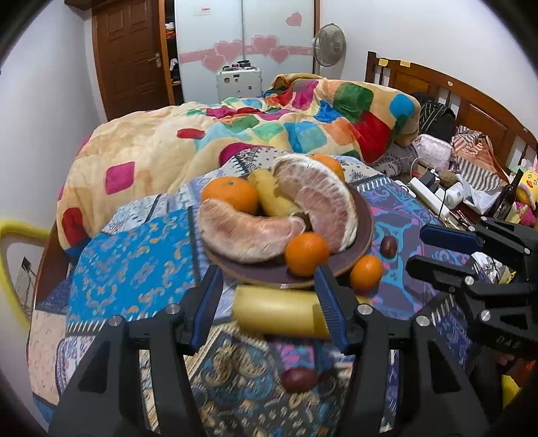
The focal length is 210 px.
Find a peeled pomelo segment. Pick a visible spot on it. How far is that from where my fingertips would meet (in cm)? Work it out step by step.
Where the fingertips would meet: pixel (269, 270), depth: about 13.1 cm
Peeled pomelo segment: pixel (243, 237), depth: about 18.5 cm
Ahead = object depth - fingertip depth = 18.5 - 13.1 = 5.4 cm
Right of the fingertips: about -2.3 cm
Down from the fingertips: about -1.6 cm
Total distance = sqrt(ahead^2 + right^2 + down^2) = sqrt(5.4^2 + (-2.3)^2 + (-1.6)^2) = 6.1 cm
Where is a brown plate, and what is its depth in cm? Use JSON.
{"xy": [273, 273], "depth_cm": 17.8}
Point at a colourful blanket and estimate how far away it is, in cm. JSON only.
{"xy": [139, 155], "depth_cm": 44.3}
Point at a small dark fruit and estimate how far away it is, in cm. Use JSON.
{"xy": [389, 244], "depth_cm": 19.5}
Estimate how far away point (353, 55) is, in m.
1.29
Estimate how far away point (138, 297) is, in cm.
17.1
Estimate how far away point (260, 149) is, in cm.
42.1
